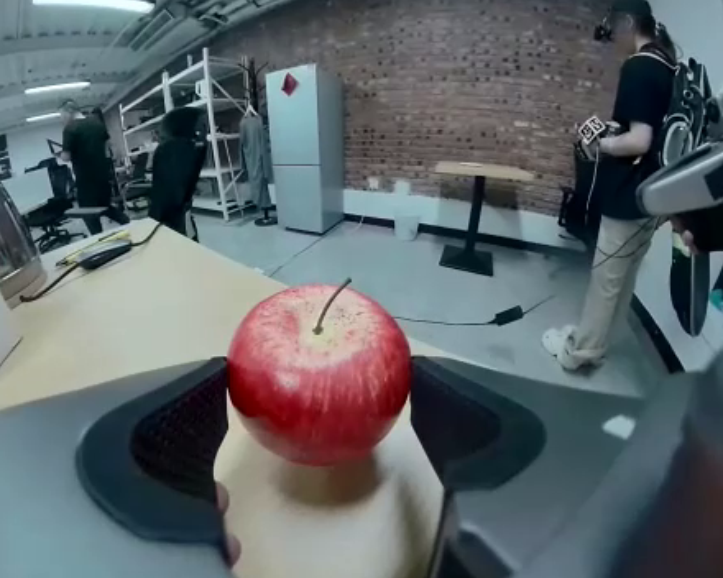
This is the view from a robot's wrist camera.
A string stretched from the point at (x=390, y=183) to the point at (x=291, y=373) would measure 2.53 metres.
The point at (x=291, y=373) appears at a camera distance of 0.07 metres.
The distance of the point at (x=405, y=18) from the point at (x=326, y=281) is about 2.40 metres.
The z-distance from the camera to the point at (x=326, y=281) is 1.67 metres.
